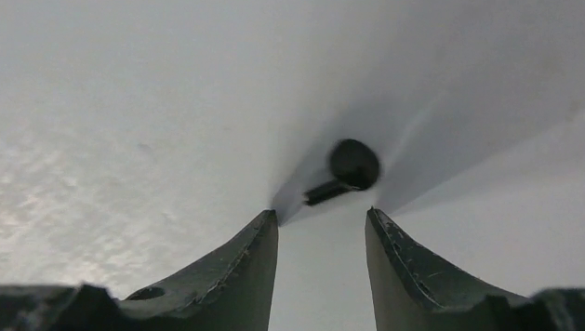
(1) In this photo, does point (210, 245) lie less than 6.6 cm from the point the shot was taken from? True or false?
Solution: false
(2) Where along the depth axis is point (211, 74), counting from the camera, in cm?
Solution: 12.4 cm
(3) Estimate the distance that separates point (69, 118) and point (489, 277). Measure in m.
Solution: 0.173 m
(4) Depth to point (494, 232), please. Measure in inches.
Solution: 6.1 in
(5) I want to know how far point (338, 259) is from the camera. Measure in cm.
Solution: 16.2 cm
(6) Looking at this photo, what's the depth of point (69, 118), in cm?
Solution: 13.2 cm
